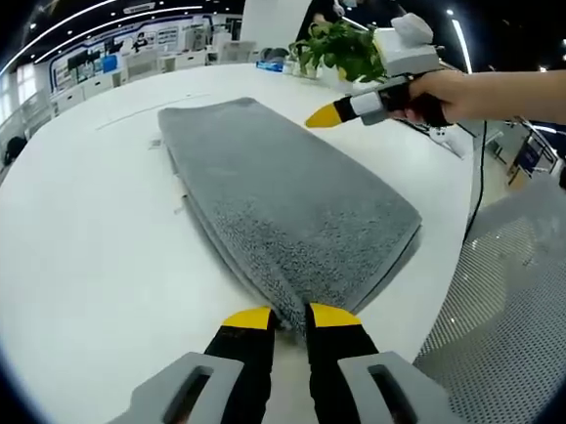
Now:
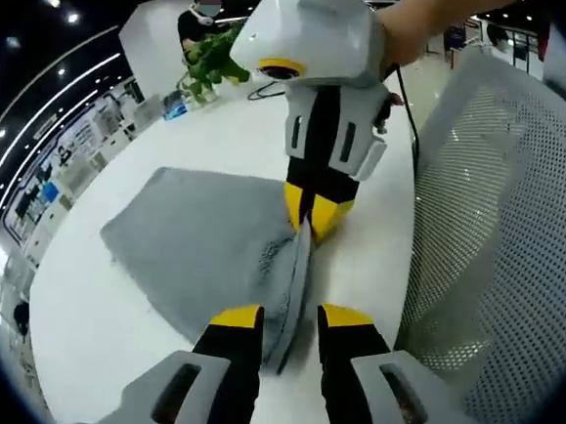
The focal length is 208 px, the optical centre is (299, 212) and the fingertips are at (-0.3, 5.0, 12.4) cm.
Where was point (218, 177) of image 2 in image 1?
[311, 137]
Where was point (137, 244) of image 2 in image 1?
[193, 142]
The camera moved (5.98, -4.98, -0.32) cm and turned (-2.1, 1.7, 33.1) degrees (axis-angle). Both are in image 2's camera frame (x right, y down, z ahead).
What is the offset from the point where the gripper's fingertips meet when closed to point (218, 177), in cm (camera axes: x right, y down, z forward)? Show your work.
Match in image 1: (311, 137)
Lens distortion: too large to triangulate
Depth by eye: about 26.7 cm
Right of the camera: about -11.1 cm
Down from the camera: about -4.8 cm
Offset = (right, down, depth) - fingertips = (-11.1, -4.8, 26.7) - (-0.3, 5.0, 12.4) = (-10.8, -9.8, 14.3) cm
Between the fingers? no
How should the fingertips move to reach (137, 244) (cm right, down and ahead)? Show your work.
Match in image 1: (193, 142)
Lens distortion: too large to triangulate
Depth by eye: about 21.1 cm
Right of the camera: about -21.5 cm
Down from the camera: about 4.3 cm
Offset = (right, down, depth) - fingertips = (-21.5, 4.3, 21.1) - (-0.3, 5.0, 12.4) = (-21.2, -0.7, 8.7) cm
Between the fingers? no
